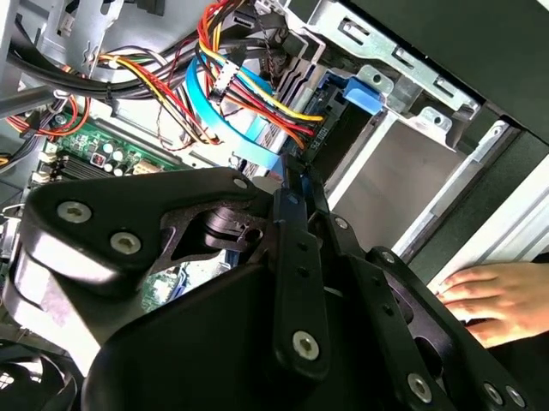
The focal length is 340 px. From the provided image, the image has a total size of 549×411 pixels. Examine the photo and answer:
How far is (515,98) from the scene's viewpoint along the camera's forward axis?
0.14 meters

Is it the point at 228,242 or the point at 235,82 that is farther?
the point at 235,82

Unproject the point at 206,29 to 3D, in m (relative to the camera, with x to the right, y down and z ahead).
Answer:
(-0.029, -0.076, 0.147)

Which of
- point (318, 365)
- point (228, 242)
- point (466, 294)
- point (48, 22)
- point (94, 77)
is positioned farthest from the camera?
point (466, 294)

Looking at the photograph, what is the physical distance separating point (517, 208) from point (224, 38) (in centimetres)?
35.6

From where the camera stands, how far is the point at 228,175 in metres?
0.12

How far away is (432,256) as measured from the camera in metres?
0.17

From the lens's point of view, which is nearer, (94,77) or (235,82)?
(235,82)

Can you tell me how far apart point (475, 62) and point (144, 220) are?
136 millimetres

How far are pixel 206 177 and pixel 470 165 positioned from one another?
12.5 centimetres

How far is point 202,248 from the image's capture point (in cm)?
11.3

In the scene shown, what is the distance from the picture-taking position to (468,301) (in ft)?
1.25

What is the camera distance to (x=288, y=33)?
0.768 ft

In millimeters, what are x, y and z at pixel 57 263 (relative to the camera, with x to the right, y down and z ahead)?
(-43, 12, 67)

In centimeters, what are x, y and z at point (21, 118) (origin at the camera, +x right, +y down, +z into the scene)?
(-18.1, -6.2, 24.2)

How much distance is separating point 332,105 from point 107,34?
214 millimetres

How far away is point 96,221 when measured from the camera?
72 mm

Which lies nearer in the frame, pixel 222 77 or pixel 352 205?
pixel 222 77

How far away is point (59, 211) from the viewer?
0.229ft

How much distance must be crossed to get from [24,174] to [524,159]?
37.7 centimetres

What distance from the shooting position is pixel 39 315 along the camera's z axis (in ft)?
0.25

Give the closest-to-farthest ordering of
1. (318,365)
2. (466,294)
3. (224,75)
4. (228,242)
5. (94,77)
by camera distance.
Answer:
(318,365) < (228,242) < (224,75) < (94,77) < (466,294)

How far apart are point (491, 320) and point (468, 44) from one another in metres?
0.36
